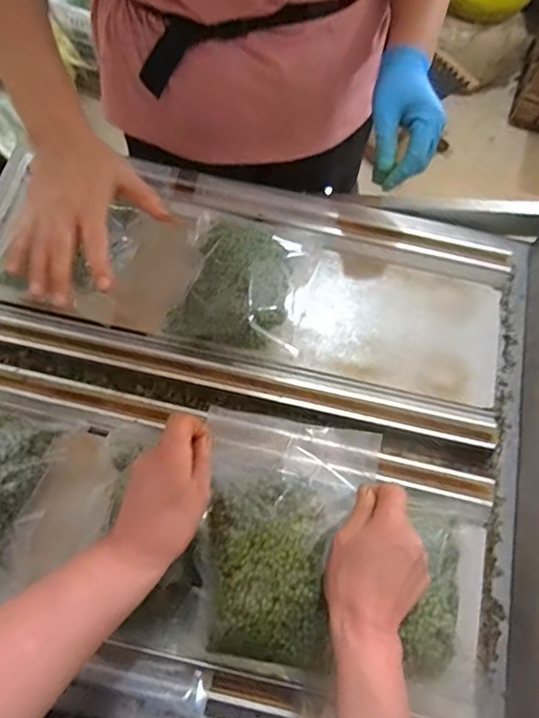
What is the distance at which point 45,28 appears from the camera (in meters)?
0.489

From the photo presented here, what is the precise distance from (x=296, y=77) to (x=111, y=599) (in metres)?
0.527

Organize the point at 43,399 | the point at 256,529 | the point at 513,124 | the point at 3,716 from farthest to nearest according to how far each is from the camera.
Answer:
the point at 513,124
the point at 43,399
the point at 256,529
the point at 3,716

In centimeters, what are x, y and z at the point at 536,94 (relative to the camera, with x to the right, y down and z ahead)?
(81.1, -80.2, 165.7)

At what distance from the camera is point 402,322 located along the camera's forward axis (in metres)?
0.647

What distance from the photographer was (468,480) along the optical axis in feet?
1.894

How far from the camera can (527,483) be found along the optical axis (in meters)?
0.586

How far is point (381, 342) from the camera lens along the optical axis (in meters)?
0.637

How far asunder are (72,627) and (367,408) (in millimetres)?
366

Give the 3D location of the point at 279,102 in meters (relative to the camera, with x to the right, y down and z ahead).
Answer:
(0.011, -0.285, 0.605)

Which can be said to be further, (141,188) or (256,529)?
(141,188)

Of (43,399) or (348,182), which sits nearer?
(43,399)

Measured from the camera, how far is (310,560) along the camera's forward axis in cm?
45.5

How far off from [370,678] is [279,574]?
0.106 meters

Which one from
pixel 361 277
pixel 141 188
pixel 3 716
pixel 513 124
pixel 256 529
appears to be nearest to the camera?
pixel 3 716

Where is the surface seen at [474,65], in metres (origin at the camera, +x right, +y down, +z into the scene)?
(0.643, -0.922, 1.711)

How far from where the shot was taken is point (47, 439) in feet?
1.759

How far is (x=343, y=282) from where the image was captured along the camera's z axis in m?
0.652

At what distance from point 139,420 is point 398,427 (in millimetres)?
286

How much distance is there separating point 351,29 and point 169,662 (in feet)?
2.116

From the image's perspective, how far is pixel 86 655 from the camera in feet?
1.260

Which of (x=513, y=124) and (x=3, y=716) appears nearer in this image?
(x=3, y=716)

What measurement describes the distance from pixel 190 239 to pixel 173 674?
17.61 inches
